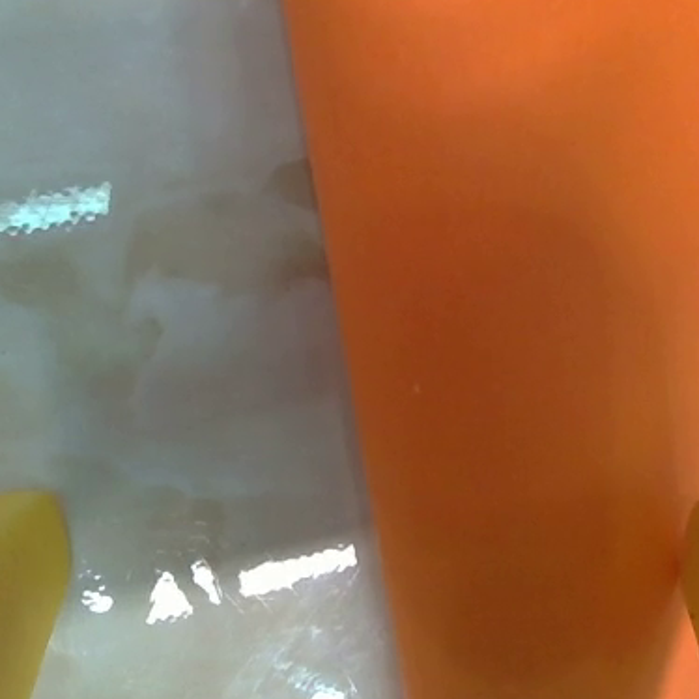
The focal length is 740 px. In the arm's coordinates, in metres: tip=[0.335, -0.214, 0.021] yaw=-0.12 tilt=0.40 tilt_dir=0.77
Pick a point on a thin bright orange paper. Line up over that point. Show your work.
Thin bright orange paper: at (628, 133)
Spot straight below the gripper: (368, 517)
Error right in the image ≈ 0.031 m
Error up in the image ≈ 0.050 m
Image right, in the arm's axes = (cos(yaw), sin(yaw)) = (cos(-0.12), sin(-0.12)) = (0.993, -0.120)
Image up, in the arm's axes = (-sin(yaw), cos(yaw)) = (0.120, 0.993)
Move = error right · image right + error up · image up = 0.031 · (0.993, -0.120) + 0.050 · (0.120, 0.993) = (0.037, 0.046) m
New position = tip + move = (0.335, -0.214) + (0.037, 0.046) = (0.372, -0.168) m
Length of the move = √(0.037² + 0.046²) = 0.059 m
Lined up before moving (within 0.02 m)? 0.059 ≥ 0.02, so no
